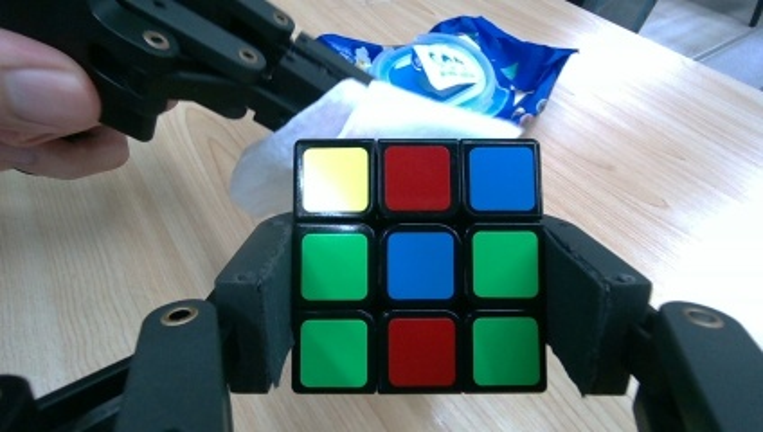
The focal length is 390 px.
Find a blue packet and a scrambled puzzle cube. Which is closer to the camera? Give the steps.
Blue packet: pixel (486, 72), depth ≈ 29.8 cm
Scrambled puzzle cube: pixel (420, 287), depth ≈ 8.4 cm
Depths: 8.4 < 29.8
Closer to the camera: scrambled puzzle cube
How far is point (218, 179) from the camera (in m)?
0.235
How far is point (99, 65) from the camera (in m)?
0.098
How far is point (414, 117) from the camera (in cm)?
12.7
